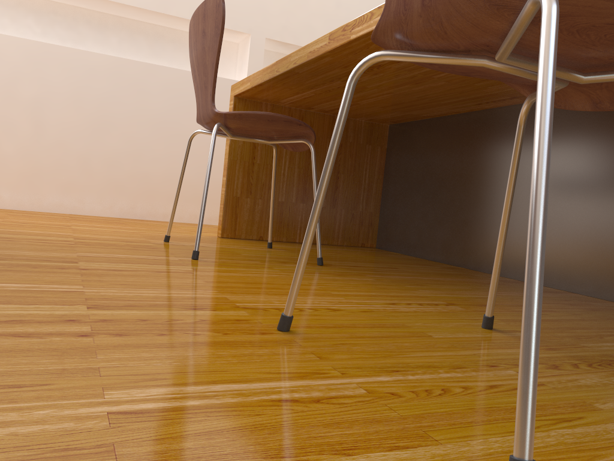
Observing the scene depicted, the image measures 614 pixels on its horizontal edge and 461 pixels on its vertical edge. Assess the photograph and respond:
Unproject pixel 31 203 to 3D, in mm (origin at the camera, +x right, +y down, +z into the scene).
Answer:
(-1308, -127, 2524)

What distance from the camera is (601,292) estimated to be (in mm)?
1405

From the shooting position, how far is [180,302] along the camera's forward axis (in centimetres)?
83

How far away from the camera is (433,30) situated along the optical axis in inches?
22.3

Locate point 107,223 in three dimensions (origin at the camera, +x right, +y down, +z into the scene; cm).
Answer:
(-84, -3, 224)

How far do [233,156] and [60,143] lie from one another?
1.01 metres

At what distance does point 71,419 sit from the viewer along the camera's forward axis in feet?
1.27

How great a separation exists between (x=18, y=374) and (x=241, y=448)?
23cm

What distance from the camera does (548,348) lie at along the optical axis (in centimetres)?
77

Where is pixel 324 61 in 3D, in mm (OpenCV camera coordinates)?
(48, -456, 1437)

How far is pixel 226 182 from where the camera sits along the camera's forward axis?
2.10 meters

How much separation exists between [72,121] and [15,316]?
2.16 m

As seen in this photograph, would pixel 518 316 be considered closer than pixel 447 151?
Yes

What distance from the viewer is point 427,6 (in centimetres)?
55

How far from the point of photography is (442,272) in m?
1.67

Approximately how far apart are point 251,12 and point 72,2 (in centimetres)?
90

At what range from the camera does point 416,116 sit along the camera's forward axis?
2.12 meters

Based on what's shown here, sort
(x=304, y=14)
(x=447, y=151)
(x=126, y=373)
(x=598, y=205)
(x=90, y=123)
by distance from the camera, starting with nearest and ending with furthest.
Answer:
(x=126, y=373)
(x=598, y=205)
(x=447, y=151)
(x=90, y=123)
(x=304, y=14)

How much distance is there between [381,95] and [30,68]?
1711 millimetres

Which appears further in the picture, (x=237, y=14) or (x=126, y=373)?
(x=237, y=14)

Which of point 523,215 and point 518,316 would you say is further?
point 523,215

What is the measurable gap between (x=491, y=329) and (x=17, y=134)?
2382mm

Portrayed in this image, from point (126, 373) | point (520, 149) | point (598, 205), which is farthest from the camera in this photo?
point (598, 205)
